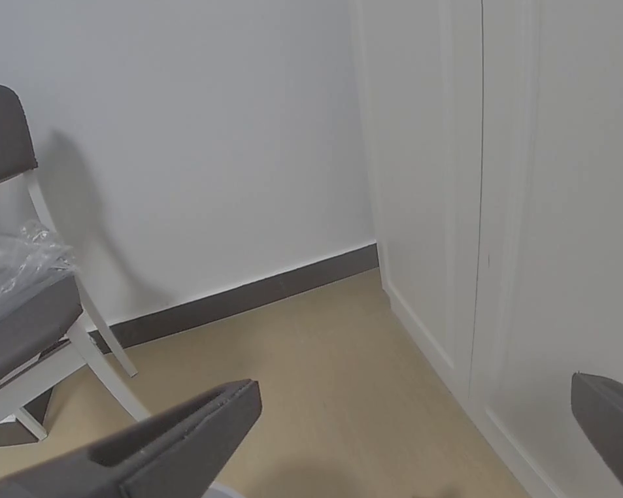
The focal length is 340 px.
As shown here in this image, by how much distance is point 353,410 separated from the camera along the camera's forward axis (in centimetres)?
71.0

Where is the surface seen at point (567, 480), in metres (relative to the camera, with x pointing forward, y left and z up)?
(0.306, -0.302, -0.317)

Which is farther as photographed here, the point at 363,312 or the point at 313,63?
the point at 363,312

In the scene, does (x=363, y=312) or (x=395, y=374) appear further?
(x=363, y=312)

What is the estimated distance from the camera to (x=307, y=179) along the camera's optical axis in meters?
0.914

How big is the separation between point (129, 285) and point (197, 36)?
0.668 m

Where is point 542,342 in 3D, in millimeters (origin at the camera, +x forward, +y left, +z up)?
(298, -239, -107)

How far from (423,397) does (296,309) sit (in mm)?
470

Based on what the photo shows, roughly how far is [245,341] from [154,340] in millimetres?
313

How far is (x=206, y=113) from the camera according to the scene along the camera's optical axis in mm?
781

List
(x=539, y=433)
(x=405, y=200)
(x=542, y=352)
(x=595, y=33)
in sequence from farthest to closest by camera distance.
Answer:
1. (x=405, y=200)
2. (x=539, y=433)
3. (x=542, y=352)
4. (x=595, y=33)

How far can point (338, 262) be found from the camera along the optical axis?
106.4cm

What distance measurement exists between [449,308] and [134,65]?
0.832m

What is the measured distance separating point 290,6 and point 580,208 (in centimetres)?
76.8

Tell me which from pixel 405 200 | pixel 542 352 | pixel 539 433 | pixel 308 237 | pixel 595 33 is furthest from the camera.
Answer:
pixel 308 237

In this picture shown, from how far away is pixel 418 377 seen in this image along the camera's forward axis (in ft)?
2.408

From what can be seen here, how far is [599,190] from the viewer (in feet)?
0.598

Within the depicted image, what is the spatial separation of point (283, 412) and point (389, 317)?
1.229 ft

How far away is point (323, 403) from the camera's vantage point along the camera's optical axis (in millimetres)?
745

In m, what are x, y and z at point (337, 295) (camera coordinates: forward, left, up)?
(1.044, -0.077, -0.143)

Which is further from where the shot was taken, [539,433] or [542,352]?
[539,433]

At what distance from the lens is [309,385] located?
0.796m

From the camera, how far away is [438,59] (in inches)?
12.97
